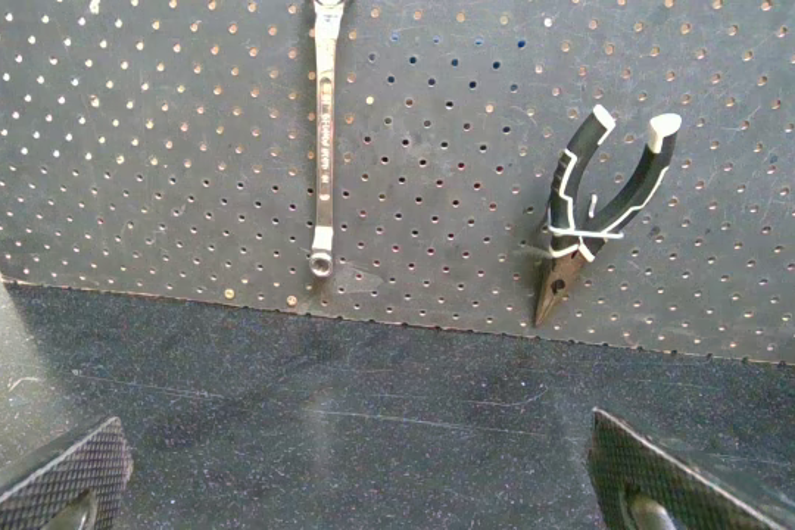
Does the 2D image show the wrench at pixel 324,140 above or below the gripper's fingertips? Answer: above
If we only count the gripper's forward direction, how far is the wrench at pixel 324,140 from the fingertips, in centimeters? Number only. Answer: 25.2
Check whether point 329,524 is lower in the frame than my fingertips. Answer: yes
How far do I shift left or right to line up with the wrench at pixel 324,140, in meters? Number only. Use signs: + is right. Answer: -0.031
